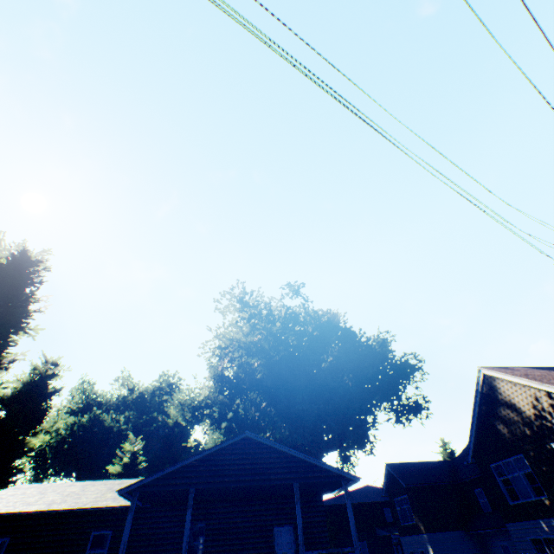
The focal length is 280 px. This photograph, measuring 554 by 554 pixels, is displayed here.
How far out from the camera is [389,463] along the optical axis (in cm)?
2980

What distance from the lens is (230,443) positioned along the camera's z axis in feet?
47.6

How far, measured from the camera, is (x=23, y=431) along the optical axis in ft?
116

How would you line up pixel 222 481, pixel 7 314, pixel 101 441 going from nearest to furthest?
pixel 7 314
pixel 222 481
pixel 101 441

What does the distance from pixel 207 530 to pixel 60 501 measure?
336 inches

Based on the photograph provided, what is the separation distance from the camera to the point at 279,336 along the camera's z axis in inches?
1321

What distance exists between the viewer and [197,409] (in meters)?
31.5

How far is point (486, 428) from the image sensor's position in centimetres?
1883

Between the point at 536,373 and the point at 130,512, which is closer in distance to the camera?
the point at 130,512

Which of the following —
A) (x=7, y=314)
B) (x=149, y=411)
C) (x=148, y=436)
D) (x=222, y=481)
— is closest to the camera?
(x=7, y=314)

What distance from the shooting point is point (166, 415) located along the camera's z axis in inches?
2430

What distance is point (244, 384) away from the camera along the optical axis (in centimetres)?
2827

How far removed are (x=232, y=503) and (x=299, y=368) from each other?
19.3 meters

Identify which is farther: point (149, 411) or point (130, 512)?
point (149, 411)

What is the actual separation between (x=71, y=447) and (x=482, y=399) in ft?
192

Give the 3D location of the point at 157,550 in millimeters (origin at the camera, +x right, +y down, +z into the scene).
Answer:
(-6398, 14728, 14891)

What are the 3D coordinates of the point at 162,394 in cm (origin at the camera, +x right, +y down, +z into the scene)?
(-2792, 2856, 6744)

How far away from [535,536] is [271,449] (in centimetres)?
1581

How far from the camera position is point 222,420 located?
27516 mm

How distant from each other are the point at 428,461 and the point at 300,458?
2506cm

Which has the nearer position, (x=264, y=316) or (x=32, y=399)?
(x=264, y=316)

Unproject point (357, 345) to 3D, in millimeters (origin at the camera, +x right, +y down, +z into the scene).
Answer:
(10391, 8835, 35562)

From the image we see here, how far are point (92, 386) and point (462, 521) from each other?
66077 millimetres
